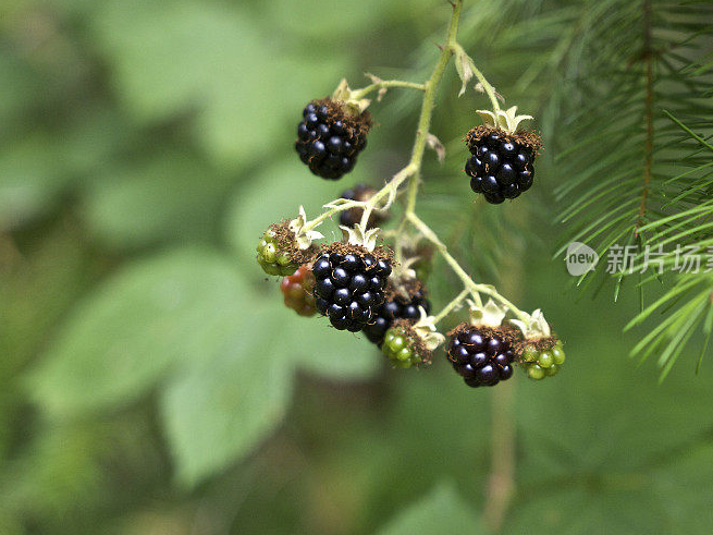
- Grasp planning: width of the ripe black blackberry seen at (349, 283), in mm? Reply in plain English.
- The ripe black blackberry seen at (349, 283) has a width of 19 millimeters.
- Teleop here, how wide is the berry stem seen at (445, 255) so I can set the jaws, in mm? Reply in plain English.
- Side to side, the width of the berry stem seen at (445, 255) is about 2 millimeters.
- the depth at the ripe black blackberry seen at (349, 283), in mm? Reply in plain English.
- From the viewpoint of this photo, the ripe black blackberry seen at (349, 283) is 162 millimeters away.
